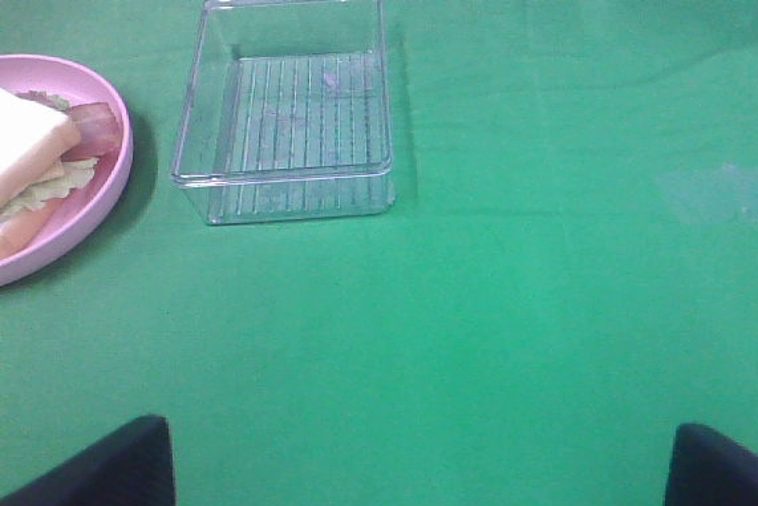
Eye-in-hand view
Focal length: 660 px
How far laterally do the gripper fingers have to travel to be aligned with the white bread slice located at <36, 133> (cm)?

24.3 cm to the left, approximately.

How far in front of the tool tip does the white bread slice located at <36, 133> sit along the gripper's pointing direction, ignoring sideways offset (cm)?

Something like 34.5 cm.

